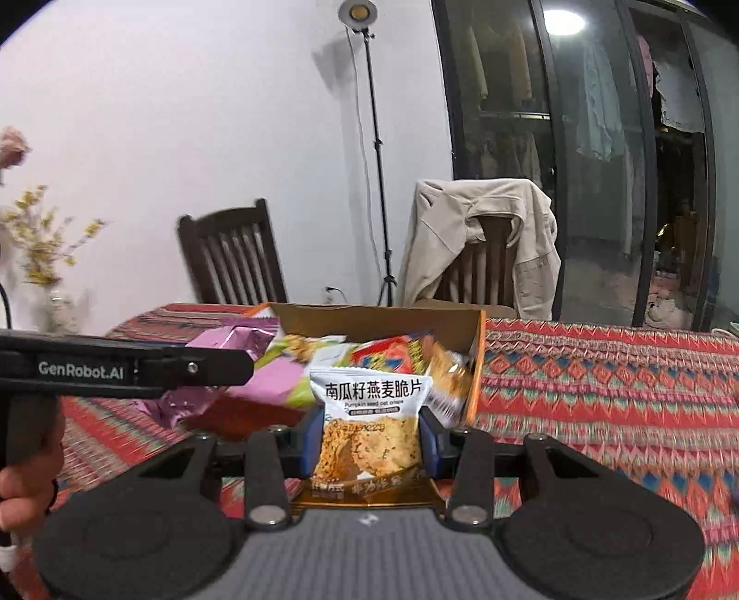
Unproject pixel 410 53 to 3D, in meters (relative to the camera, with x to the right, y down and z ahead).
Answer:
(0.208, -1.469, 1.347)

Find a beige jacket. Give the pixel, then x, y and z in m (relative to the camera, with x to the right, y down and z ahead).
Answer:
(476, 231), at (0.355, -0.343, 1.085)

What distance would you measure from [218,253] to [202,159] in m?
0.312

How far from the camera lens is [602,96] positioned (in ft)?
4.651

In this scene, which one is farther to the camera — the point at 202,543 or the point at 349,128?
the point at 349,128

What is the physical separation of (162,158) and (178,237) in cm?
24.3

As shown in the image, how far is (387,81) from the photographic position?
144.3 centimetres

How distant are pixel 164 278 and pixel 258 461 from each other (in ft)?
3.078

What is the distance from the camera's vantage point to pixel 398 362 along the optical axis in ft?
1.205

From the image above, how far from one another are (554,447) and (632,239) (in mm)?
2416

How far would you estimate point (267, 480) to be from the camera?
68mm

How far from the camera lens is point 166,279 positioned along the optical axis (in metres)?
0.825

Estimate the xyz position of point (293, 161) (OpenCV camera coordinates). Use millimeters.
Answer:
(-330, -737, 1314)

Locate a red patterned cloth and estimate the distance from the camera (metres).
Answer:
(600,392), 0.329 metres

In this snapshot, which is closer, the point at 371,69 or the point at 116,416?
the point at 116,416

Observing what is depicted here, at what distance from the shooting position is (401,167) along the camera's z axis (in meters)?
1.644

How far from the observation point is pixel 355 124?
1.629m

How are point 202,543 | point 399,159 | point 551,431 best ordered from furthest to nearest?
1. point 399,159
2. point 551,431
3. point 202,543

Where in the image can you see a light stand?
(378, 184)

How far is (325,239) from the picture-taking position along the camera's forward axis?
5.359 feet
